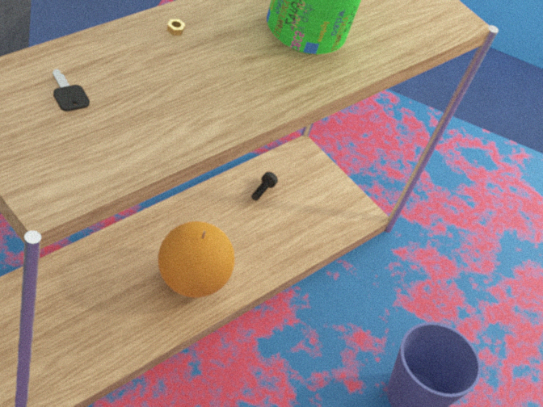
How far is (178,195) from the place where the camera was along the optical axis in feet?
3.46

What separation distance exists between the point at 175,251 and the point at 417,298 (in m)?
0.30

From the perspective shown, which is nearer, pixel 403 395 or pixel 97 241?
pixel 403 395

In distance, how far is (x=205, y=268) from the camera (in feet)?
3.01

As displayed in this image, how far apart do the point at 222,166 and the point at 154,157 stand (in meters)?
0.45

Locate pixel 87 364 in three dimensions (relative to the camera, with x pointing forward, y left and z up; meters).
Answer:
(0.890, 0.177, -0.155)

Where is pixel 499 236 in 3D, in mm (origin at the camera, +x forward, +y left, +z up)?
(1158, -287, -41)

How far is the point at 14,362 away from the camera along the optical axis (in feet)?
2.86

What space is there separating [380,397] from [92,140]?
1.489 ft

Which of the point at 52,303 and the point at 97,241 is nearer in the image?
the point at 52,303

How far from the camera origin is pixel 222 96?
73.7 cm

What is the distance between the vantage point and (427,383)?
985 millimetres

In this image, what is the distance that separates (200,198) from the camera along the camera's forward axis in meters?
1.06

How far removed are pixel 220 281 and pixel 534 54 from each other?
6.430 ft

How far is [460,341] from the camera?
0.94m

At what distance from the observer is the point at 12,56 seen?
2.329ft
